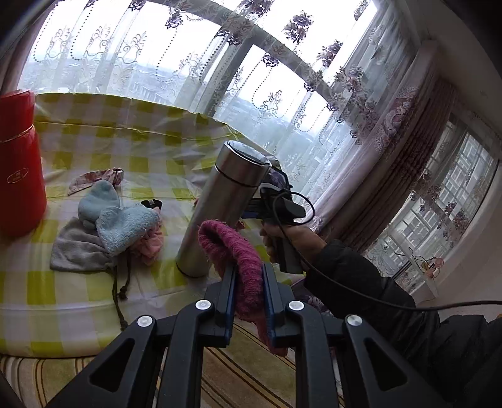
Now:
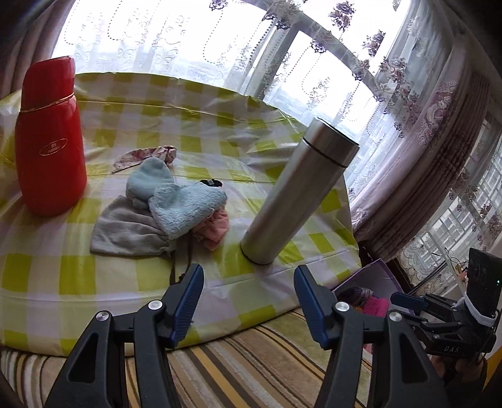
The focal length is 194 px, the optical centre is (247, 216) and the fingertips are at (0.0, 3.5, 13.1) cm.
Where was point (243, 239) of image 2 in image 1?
[177, 255]
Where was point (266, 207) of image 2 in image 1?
[191, 226]
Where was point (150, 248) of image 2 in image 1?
[97, 264]
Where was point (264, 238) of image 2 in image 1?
[192, 254]
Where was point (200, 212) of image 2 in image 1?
[135, 232]
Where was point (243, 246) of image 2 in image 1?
[177, 261]
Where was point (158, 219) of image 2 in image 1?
[102, 239]
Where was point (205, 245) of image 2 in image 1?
[143, 260]
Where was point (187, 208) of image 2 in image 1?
[125, 229]
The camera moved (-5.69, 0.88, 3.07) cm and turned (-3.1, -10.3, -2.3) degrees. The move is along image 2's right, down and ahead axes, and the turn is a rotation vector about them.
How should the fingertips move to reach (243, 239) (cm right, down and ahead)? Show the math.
Same point in image 1: (177, 255)
Lens distortion: too large to triangulate
Estimated depth ≈ 30.2 cm
Right of the camera = (x − centre x) × depth / focal length = (243 − 247) × 30.2 / 194 = -0.6 cm
Down from the camera = (y − centre y) × depth / focal length = (239 − 216) × 30.2 / 194 = 3.6 cm
Offset = (right, down, depth) − fingertips = (-0.6, 3.6, 30.2) − (0.0, 3.5, 13.1) = (-0.6, 0.1, 17.1) cm
If I closed now, would that point be between the fingertips? no
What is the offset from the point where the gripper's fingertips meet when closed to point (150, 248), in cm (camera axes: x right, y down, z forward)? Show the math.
Same point in image 1: (97, 264)
Lens distortion: too large to triangulate
Estimated depth ≈ 23.0 cm
Right of the camera ≈ -12.7 cm
Down from the camera ≈ 4.2 cm
Offset = (right, down, depth) − fingertips = (-12.7, 4.2, 23.0) − (0.0, 3.5, 13.1) = (-12.7, 0.7, 9.9) cm
If I closed now, would that point be between the fingertips? no
